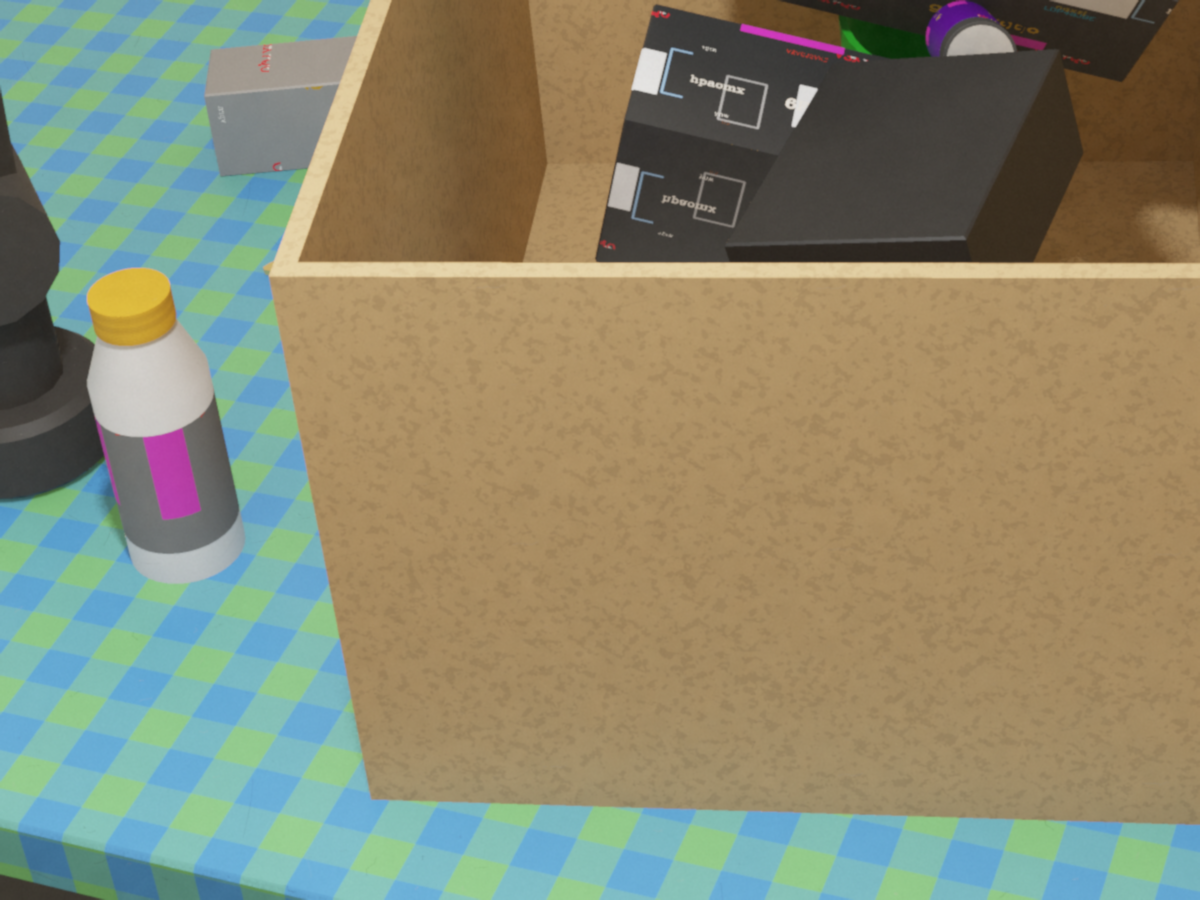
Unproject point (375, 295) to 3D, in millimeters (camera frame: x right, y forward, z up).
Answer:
(-66, 809, 45)

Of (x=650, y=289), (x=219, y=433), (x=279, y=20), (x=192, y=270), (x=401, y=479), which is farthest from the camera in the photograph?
(x=279, y=20)

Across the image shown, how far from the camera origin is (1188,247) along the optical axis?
1.153m

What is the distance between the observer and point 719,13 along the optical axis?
1186 mm

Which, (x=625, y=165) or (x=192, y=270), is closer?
(x=625, y=165)

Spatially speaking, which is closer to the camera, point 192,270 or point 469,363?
point 469,363

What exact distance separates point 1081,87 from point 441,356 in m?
0.464

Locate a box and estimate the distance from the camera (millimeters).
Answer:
[919,164], 873 millimeters

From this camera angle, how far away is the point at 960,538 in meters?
0.840

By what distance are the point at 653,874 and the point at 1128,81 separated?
1.493 feet

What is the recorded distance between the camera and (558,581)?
0.872 meters

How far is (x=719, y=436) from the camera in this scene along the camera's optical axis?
2.713 ft

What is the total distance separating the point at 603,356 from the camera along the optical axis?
32.01 inches

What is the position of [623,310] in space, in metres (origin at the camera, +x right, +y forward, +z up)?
(0.007, 0.802, 0.041)

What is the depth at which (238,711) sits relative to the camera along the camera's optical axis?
0.987 meters

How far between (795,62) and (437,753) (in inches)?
11.04

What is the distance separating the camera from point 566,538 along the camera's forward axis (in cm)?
86.0

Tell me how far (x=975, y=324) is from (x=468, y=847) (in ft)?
0.869
